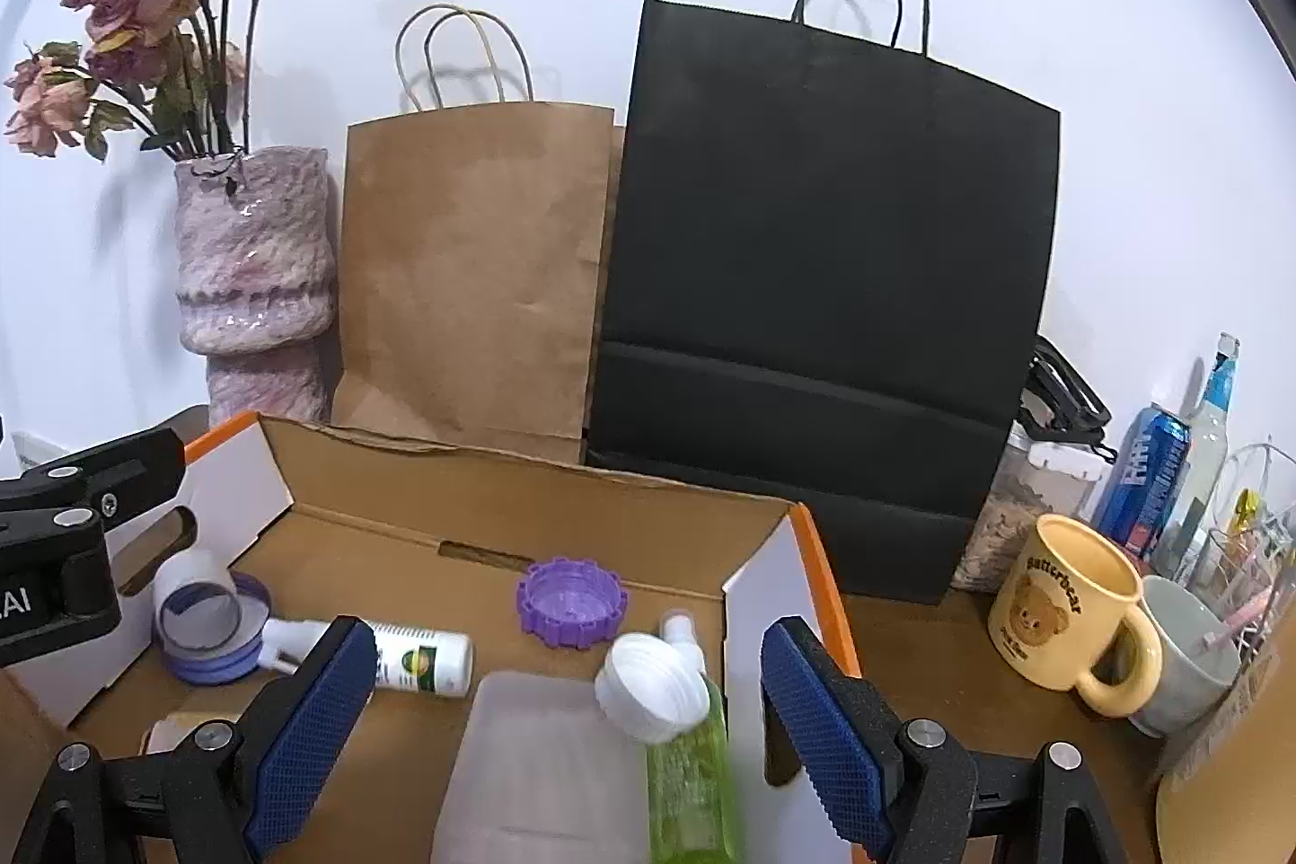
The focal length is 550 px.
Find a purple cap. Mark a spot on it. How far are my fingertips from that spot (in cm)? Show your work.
Where the fingertips would meet: at (575, 619), depth ≈ 12.9 cm
Purple cap: at (570, 603), depth ≈ 25.4 cm
Forward = object depth - fingertip depth = 25.4 - 12.9 = 12.5 cm
Right of the fingertips ≈ -0.1 cm
Down from the fingertips ≈ 2.7 cm
Distance = sqrt(forward^2 + right^2 + down^2) = sqrt(12.5^2 + (-0.1)^2 + 2.7^2) = 12.8 cm
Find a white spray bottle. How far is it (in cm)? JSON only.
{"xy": [417, 657], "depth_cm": 20.6}
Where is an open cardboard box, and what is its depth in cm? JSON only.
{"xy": [417, 505], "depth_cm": 30.8}
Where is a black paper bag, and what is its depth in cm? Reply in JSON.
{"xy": [821, 262], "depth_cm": 24.5}
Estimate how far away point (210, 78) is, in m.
0.24
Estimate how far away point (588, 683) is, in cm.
18.6
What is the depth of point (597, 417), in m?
0.30
